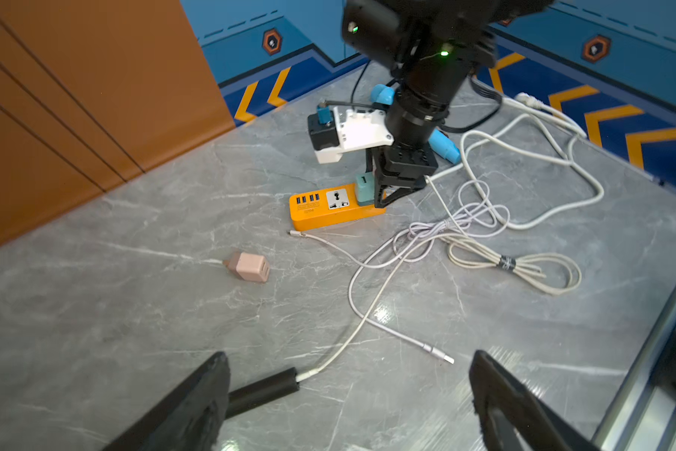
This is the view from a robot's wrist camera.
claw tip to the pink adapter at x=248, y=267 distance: 0.286 metres.
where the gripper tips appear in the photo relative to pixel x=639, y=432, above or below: Above.
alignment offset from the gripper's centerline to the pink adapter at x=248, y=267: Left by 0.141 metres and down by 0.119 metres.
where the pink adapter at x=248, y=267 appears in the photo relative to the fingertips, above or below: Above.
